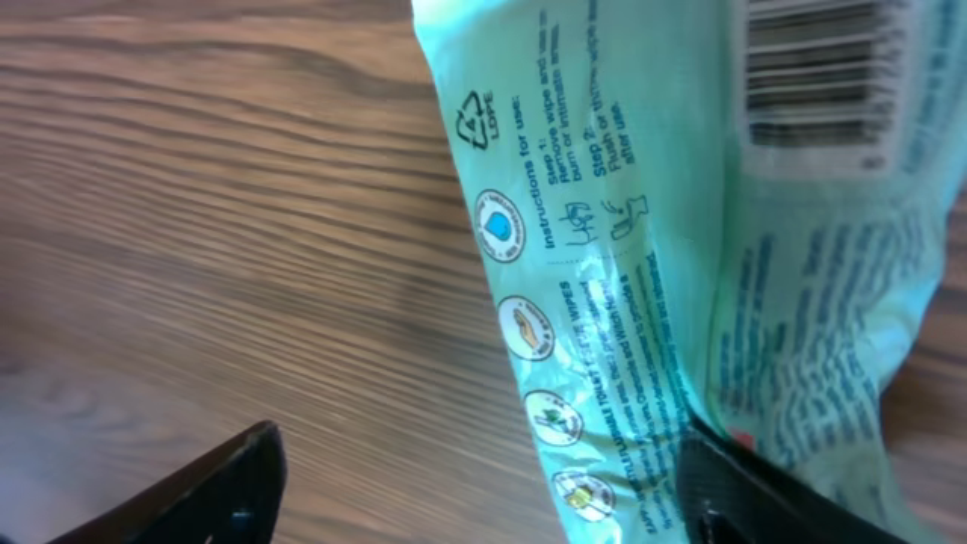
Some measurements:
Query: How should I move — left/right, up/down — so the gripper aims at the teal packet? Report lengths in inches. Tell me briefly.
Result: Approximately 1.5 in right and 2.2 in up.
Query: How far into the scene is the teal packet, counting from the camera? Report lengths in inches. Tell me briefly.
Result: The teal packet sits about 3.2 in away.
